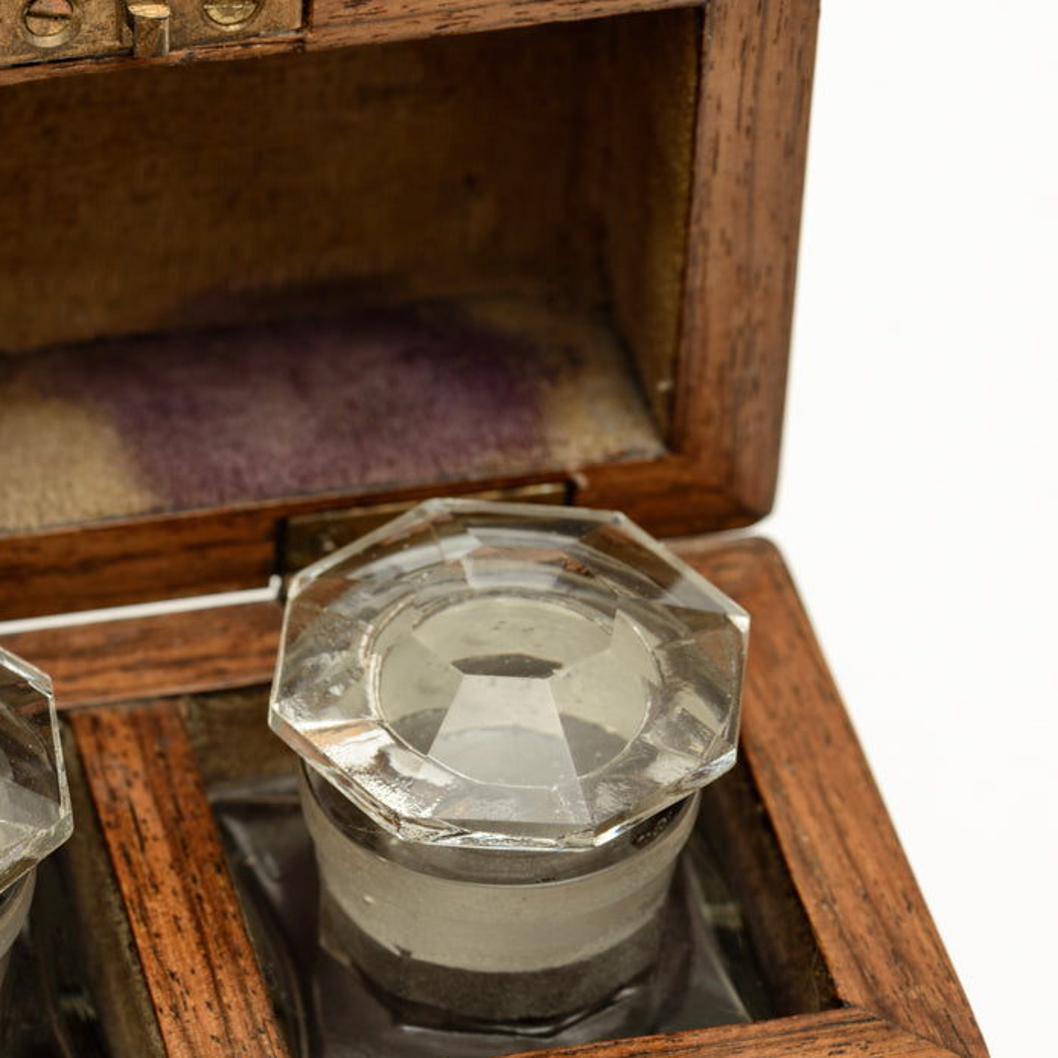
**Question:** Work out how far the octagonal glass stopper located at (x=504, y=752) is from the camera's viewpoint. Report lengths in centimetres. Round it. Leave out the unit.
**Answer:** 44

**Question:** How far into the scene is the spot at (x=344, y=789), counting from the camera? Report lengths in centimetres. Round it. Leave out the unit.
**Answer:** 44

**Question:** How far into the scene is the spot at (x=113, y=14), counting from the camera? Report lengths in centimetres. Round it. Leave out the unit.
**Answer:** 45

